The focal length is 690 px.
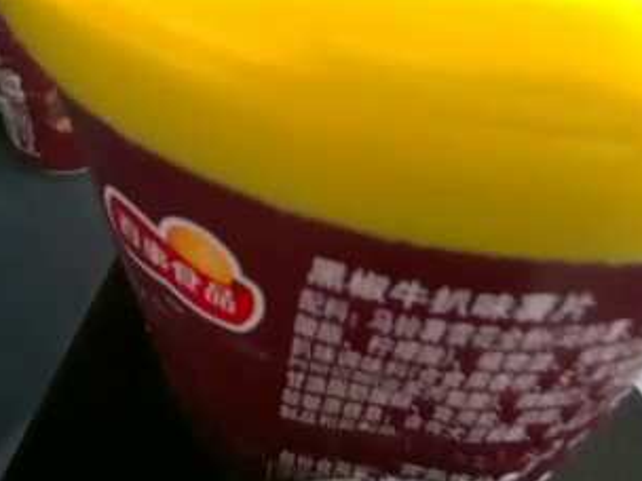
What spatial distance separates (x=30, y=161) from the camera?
1.137ft

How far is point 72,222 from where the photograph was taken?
34.2 centimetres

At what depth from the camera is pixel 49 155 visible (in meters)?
0.340

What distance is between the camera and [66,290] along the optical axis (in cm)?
31.8

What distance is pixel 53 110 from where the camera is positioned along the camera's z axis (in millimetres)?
318

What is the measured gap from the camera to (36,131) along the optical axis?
1.076ft
